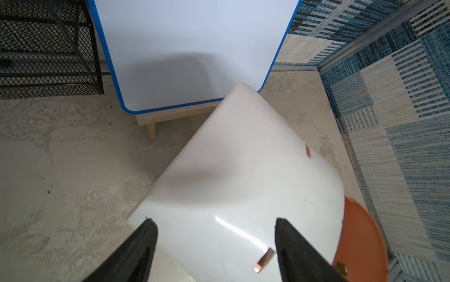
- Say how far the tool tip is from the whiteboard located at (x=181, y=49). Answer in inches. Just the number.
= 8.6
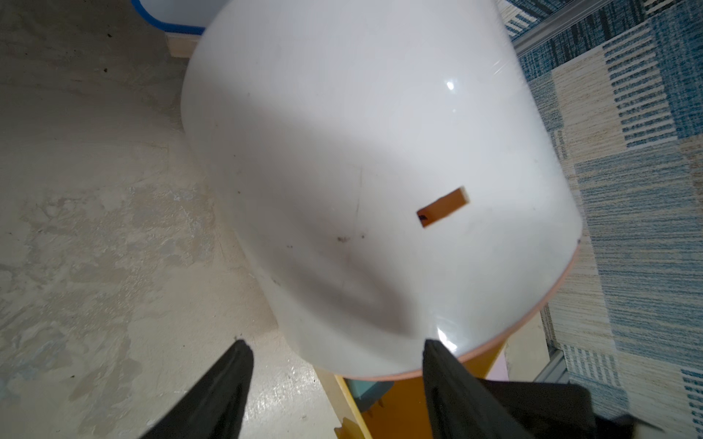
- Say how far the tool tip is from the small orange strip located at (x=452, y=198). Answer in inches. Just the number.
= 2.8
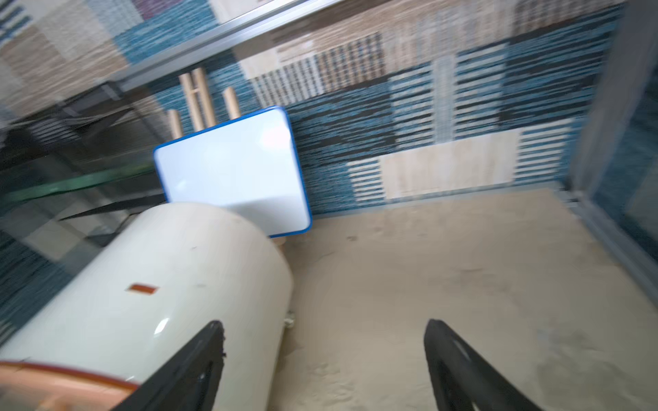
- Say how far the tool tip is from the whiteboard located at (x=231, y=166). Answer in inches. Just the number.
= 15.8
